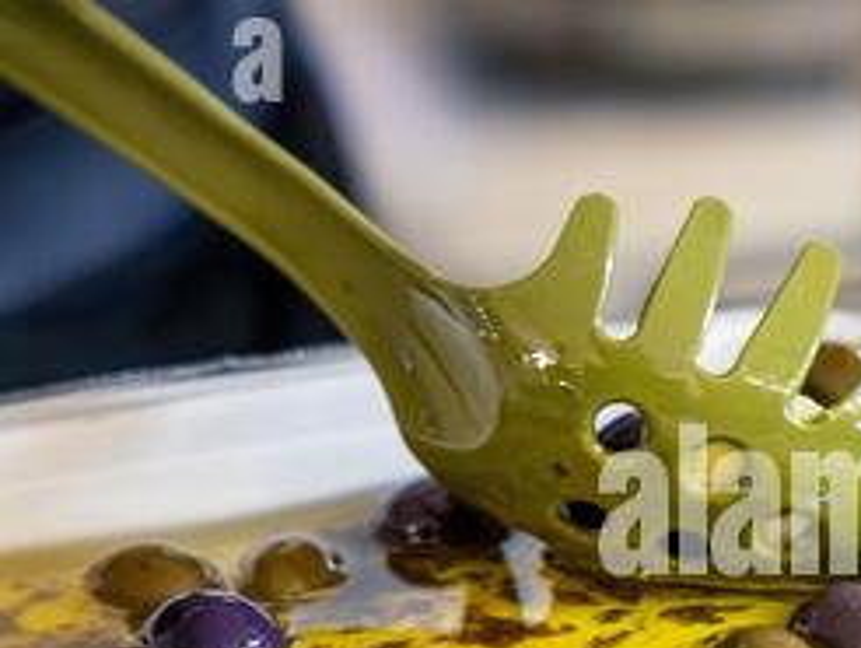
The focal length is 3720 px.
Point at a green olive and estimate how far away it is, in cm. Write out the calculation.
Position in the image: (148, 579)
Endpoints: (89, 583), (218, 572)
Apparent size = √((218 − 89)² + (583 − 572)²) = 129 px
Actual size ≈ 2.0 cm
Distance from the camera = focal length × actual size ÷ apparent size = 3720 × 2.0 ÷ 129 = 57.7 cm
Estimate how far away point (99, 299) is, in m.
0.704
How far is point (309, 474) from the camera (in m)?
0.592
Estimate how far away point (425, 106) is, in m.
0.726
